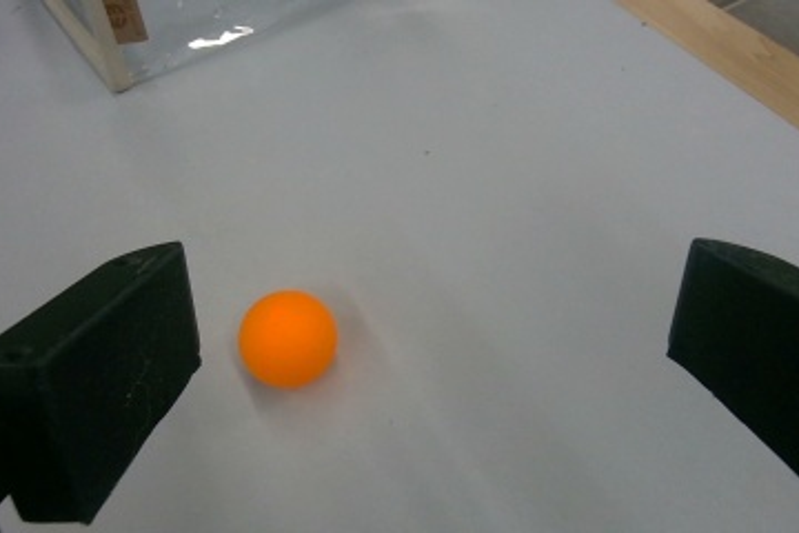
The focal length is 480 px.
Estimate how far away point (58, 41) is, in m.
0.320
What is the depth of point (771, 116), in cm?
30.1
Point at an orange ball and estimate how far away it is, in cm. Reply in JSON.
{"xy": [289, 327], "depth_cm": 18.7}
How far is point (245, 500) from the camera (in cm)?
18.9
